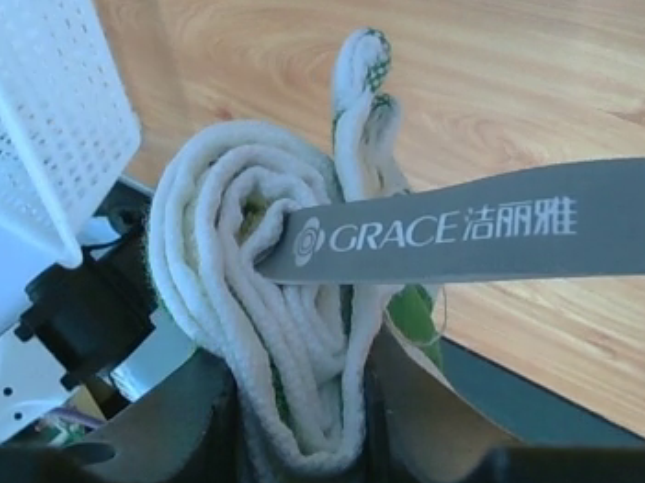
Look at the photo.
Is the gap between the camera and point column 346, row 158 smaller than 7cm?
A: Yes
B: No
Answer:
B: No
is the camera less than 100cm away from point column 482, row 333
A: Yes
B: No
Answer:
A: Yes
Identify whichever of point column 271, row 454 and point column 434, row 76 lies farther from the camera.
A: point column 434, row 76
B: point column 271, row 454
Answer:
A: point column 434, row 76
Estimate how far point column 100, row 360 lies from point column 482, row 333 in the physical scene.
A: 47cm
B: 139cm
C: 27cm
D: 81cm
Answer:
C: 27cm
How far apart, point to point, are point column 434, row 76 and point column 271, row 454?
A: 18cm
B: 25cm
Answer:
B: 25cm
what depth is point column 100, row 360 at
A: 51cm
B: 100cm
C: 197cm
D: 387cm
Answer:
A: 51cm
